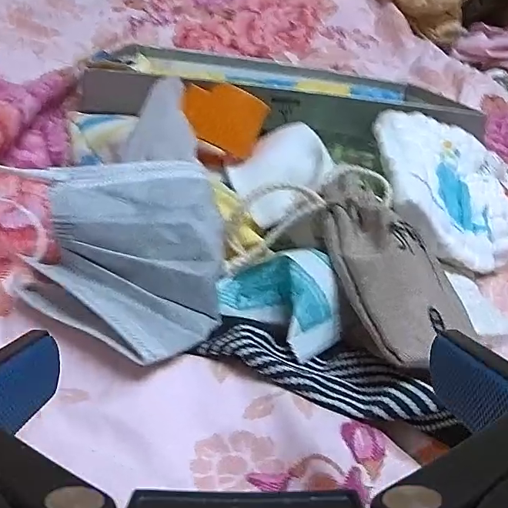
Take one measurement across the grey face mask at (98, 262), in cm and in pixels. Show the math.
Physical span ~ 9.2 cm
Opposite edges: (28, 262), (222, 262)
Span in the image = 222 - 28 = 194 px
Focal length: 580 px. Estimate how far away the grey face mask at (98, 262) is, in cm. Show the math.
Depth = focal length * physical span / span in the image = 580 * 9.2 / 194 = 27.5 cm
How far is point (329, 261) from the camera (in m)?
0.281
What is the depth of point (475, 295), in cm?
34.9
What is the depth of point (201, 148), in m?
0.372
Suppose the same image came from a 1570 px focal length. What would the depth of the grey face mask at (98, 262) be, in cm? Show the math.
Depth = focal length * physical span / span in the image = 1570 * 9.2 / 194 = 74.5 cm
